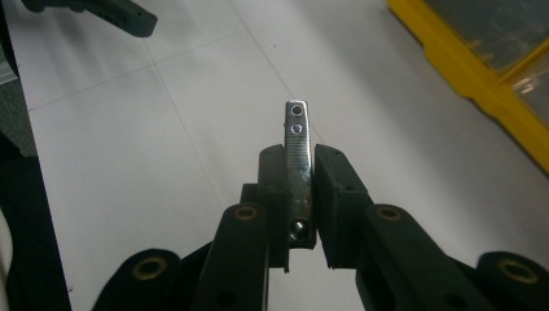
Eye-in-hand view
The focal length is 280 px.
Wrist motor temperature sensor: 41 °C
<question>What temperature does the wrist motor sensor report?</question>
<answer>The wrist motor sensor reports 41 °C.</answer>
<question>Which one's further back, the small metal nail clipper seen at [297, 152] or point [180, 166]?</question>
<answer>Point [180, 166].</answer>
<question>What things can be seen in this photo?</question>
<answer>A black gripper, a shiny metal nail clipper, a white surface with thin lines, part of a yellow case and another dark object at the top left are in view.</answer>
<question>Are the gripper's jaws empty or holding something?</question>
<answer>Holding something</answer>
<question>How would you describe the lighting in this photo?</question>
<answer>The lighting is dim, with soft shadows across the pale surface.</answer>
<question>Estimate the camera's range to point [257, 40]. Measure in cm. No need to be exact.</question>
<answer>26cm.</answer>
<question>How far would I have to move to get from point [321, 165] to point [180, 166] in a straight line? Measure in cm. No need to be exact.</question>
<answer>15cm.</answer>
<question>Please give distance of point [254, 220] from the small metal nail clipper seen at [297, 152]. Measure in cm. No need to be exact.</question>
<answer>3cm.</answer>
